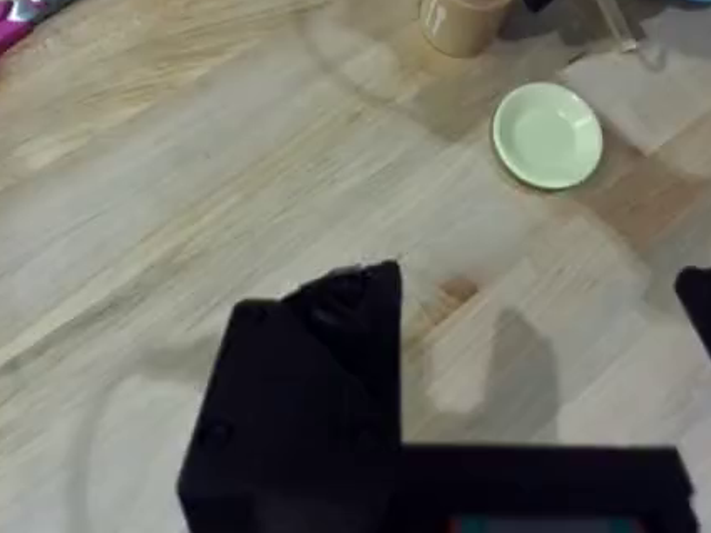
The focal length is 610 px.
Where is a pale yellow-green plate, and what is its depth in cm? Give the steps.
Position in the image: (547, 129)
Opposite edges: (506, 95), (586, 175)
Span in pixels = √((586 − 506)² + (175 − 95)²) = 113 px
Real span ≈ 7.9 cm
Depth = focal length × real span / span in pixels = 610 × 7.9 / 113 = 42.6 cm
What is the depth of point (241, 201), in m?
0.391
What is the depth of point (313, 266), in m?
0.387
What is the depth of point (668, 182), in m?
0.443
